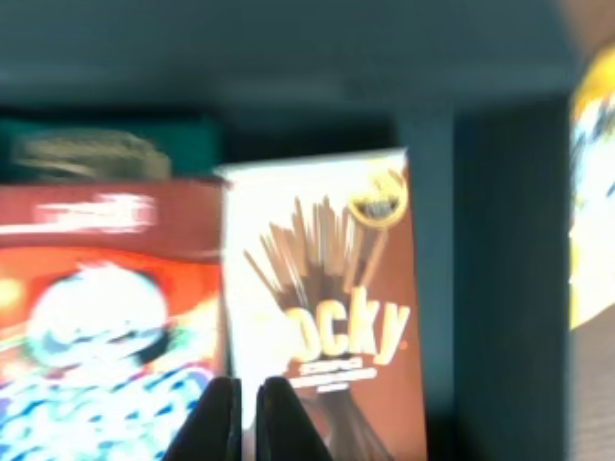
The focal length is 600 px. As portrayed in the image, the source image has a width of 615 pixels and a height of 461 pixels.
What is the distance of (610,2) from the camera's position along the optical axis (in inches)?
11.43

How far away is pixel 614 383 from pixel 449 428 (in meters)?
0.090

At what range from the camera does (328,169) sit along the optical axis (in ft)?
0.763

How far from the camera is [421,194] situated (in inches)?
10.66

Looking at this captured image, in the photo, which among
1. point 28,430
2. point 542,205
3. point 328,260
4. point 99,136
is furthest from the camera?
point 328,260

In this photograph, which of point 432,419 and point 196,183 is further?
point 432,419

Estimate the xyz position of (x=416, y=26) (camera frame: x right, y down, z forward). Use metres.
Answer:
(0.034, -0.064, 0.187)

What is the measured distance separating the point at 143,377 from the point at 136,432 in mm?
15

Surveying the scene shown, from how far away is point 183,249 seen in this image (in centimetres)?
16.1

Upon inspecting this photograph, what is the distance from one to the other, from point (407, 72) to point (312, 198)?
68mm

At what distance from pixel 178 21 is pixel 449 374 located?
0.654 feet

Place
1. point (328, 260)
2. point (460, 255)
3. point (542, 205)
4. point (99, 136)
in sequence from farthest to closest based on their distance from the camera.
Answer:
point (460, 255) → point (328, 260) → point (542, 205) → point (99, 136)

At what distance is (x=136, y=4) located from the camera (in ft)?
0.545

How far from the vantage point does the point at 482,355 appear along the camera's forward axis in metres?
0.259

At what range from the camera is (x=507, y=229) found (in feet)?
0.774

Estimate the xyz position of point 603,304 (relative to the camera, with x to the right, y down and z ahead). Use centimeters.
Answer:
(13.3, 3.3, 28.6)

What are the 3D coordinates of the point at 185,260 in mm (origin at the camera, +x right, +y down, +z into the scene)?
(-34, 8, 162)

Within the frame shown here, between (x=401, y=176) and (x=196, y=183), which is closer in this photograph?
(x=196, y=183)

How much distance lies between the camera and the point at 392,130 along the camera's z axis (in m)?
0.263

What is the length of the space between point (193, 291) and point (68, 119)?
0.252 ft

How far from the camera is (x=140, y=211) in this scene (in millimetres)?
157

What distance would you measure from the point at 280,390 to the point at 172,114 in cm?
13.8
